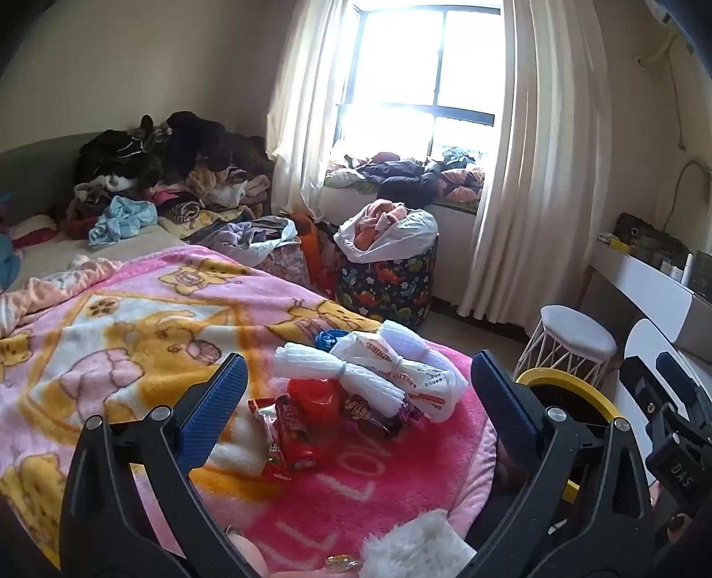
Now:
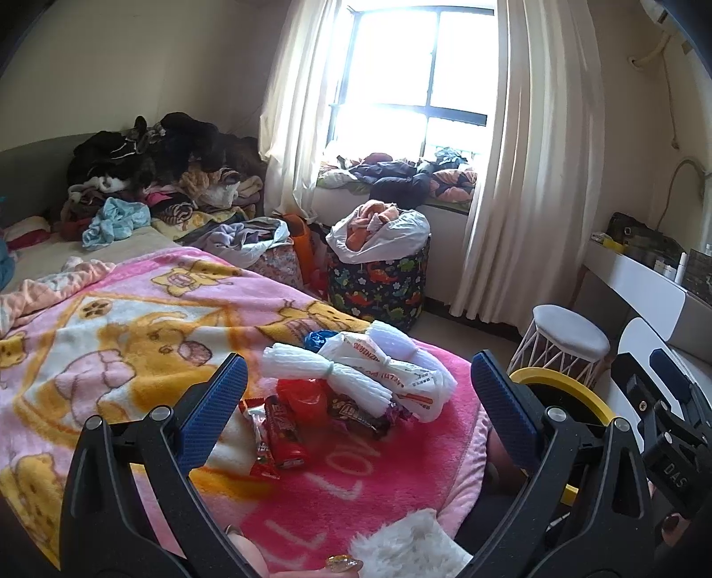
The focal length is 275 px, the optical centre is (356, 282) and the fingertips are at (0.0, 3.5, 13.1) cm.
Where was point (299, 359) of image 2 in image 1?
[313, 359]
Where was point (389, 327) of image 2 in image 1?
[400, 327]
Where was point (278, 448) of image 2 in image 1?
[290, 449]
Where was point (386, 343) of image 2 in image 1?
[398, 343]
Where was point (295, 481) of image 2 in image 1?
[307, 482]
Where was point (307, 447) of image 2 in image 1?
[318, 448]
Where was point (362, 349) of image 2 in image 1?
[374, 349]
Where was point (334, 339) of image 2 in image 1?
[346, 339]
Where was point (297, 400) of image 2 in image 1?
[309, 400]
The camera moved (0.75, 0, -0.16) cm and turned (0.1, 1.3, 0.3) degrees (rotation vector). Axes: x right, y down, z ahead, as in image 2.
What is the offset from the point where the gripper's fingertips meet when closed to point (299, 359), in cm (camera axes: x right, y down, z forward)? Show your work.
Same point in image 1: (313, 359)
Lens distortion: small
With the camera's turn undone = (313, 359) rotated by (-0.1, -1.3, -0.3) degrees = (307, 360)
Parallax in x = 307 - 299 = 8 px, too small to triangulate
Estimated depth ≈ 26.2 cm
Right of the camera ≈ -5.6 cm
Down from the camera ≈ 7.6 cm
From the fingertips = (right, down, depth) - fingertips = (-5.6, 7.6, 26.2) - (0.0, 3.5, 13.1) = (-5.6, 4.1, 13.1) cm
Between the fingers? no
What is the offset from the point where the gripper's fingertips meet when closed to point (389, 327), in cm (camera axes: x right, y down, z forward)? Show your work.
Same point in image 1: (400, 327)
Lens distortion: small
With the camera's turn undone = (400, 327) rotated by (-0.1, -1.3, -0.3) degrees = (394, 327)
Parallax in x = 394 - 389 = 5 px, too small to triangulate
Estimated depth ≈ 37.1 cm
Right of the camera = (x - centre x) × depth / focal length = (389 - 356) × 37.1 / 275 = 4.5 cm
Down from the camera = (y - centre y) × depth / focal length = (327 - 282) × 37.1 / 275 = 6.1 cm
From the fingertips = (right, down, depth) - fingertips = (4.5, 6.1, 37.1) - (0.0, 3.5, 13.1) = (4.5, 2.6, 24.0) cm
Between the fingers? no
